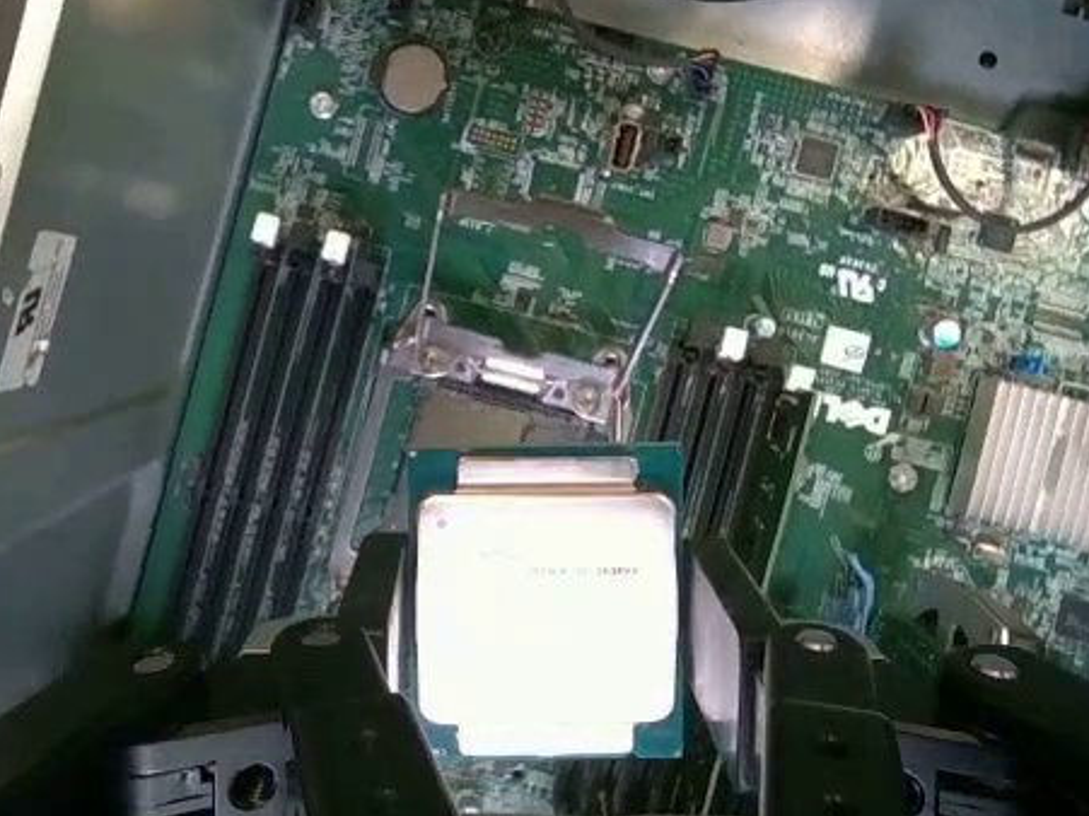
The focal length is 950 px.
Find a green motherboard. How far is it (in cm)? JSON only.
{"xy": [831, 269], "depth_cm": 28.5}
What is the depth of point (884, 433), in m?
0.284
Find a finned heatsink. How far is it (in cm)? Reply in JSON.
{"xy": [1046, 464], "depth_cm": 27.3}
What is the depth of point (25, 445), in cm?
18.7
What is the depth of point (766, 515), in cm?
26.2
